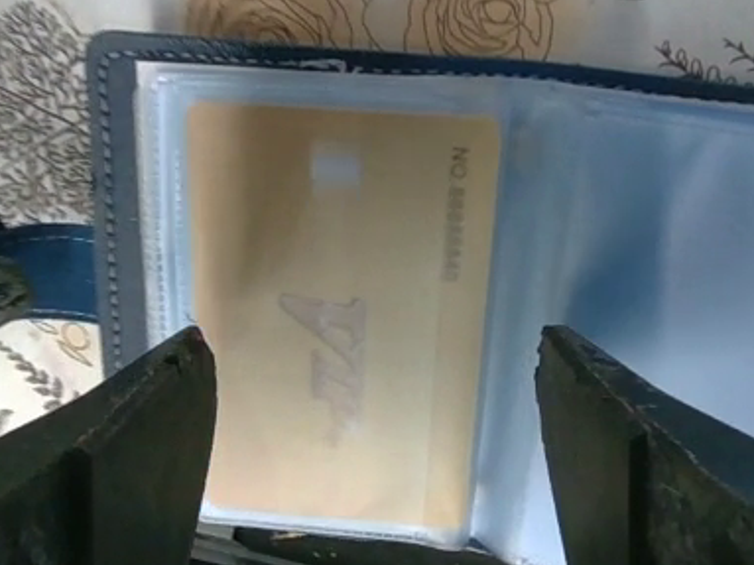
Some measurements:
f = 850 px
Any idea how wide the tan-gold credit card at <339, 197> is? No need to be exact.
53 millimeters.
